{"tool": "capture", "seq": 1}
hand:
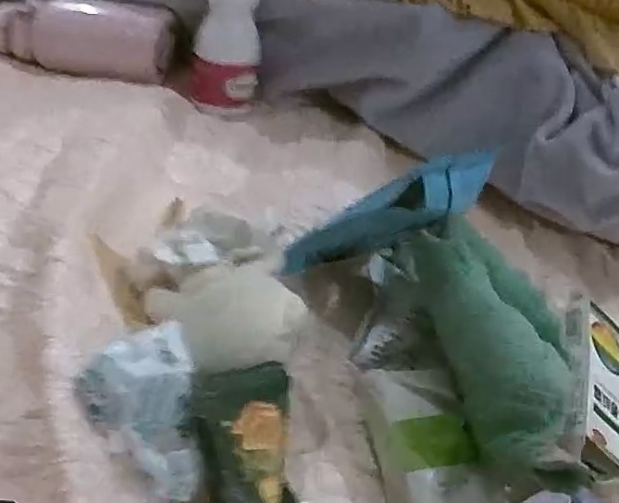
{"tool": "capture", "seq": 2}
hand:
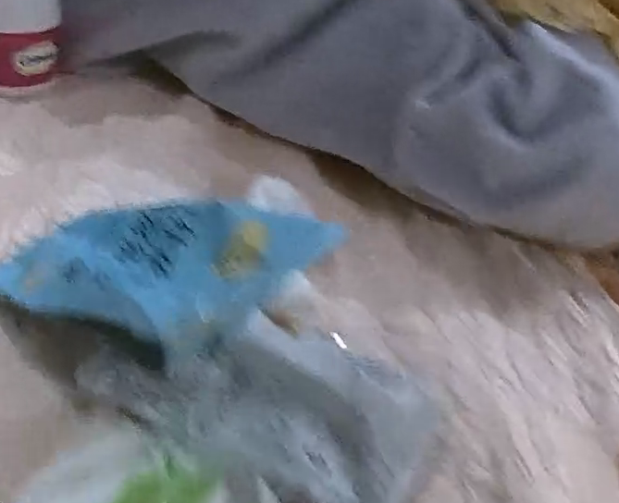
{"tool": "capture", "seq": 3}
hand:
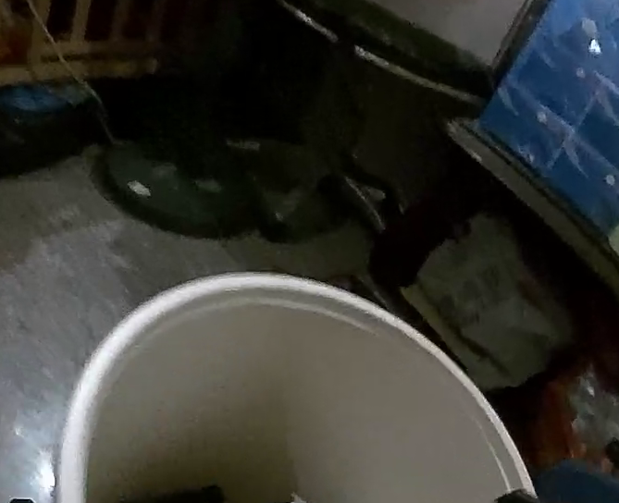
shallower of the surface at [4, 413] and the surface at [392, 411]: The surface at [392, 411]
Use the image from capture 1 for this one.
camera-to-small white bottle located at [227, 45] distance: 403 mm
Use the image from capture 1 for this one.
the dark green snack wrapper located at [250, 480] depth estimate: 176 mm
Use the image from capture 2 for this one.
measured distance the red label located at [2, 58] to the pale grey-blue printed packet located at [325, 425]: 276 mm
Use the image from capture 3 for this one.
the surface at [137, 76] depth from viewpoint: 1147 mm
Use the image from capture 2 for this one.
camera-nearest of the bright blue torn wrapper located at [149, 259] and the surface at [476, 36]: The bright blue torn wrapper located at [149, 259]
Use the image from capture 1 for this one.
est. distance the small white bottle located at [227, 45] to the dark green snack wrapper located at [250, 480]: 324 mm
